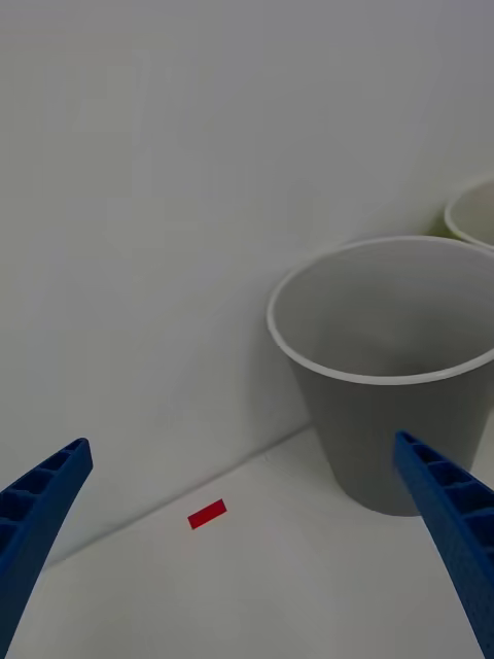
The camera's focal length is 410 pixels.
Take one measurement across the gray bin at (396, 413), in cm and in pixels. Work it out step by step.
Physical size ≈ 28.6 cm
Edge pixels: (380, 240), (380, 512)
Size in pixels = 512 − 240 = 272 px
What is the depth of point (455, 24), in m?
0.373
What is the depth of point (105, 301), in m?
0.357
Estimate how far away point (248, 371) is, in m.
0.458
